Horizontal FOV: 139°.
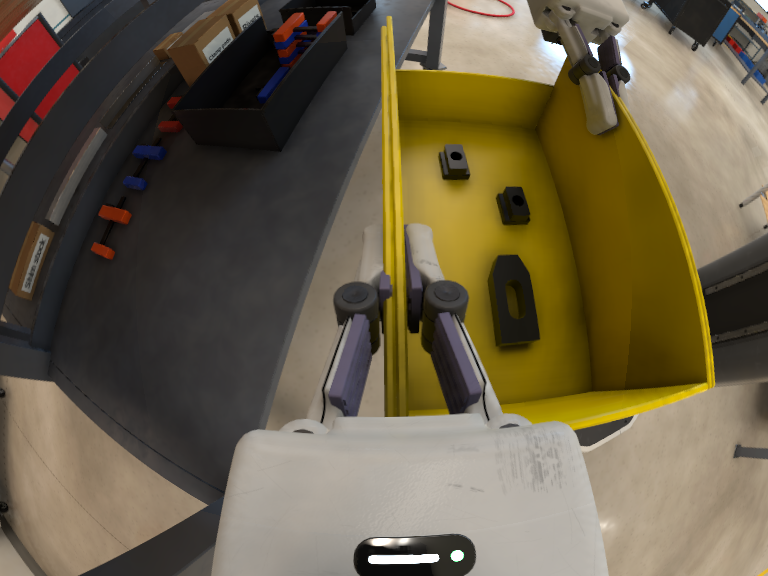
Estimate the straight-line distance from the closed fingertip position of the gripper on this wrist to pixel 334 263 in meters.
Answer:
0.87

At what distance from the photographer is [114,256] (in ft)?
1.57

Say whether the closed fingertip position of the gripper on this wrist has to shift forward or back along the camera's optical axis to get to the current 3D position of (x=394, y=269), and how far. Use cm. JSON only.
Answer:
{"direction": "back", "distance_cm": 2.3}

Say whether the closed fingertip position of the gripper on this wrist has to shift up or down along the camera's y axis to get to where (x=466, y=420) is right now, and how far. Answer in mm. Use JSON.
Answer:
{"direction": "down", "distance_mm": 38}

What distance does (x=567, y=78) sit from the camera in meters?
0.20

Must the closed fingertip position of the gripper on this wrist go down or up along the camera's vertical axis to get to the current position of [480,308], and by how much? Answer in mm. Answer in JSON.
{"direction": "down", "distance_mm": 25}

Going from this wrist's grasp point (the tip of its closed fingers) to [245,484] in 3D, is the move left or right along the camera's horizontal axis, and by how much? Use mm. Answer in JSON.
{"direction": "left", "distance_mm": 31}

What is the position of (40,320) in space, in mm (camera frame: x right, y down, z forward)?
(-767, 73, 399)

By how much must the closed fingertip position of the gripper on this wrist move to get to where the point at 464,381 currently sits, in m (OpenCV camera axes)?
(0.015, 0.035, -0.058)

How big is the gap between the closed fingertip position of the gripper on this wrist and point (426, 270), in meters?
0.03

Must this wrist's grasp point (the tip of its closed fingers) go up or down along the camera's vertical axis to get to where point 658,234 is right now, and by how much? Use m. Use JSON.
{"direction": "up", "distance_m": 0.021}

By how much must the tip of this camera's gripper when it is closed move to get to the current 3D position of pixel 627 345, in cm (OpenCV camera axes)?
(15.5, 4.8, 2.8)

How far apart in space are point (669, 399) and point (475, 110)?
28.3 centimetres

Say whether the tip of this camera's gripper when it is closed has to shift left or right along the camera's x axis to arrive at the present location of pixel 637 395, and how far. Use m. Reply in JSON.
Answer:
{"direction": "right", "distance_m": 0.126}

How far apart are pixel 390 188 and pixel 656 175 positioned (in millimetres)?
159

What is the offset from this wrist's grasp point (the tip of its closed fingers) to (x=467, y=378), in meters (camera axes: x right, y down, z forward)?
(0.016, 0.034, -0.058)

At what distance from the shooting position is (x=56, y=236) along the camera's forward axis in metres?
0.51

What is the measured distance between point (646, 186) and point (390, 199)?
160 millimetres

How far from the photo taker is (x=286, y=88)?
17.79 inches

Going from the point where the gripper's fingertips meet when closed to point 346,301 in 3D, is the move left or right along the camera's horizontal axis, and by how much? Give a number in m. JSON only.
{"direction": "left", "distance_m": 0.018}
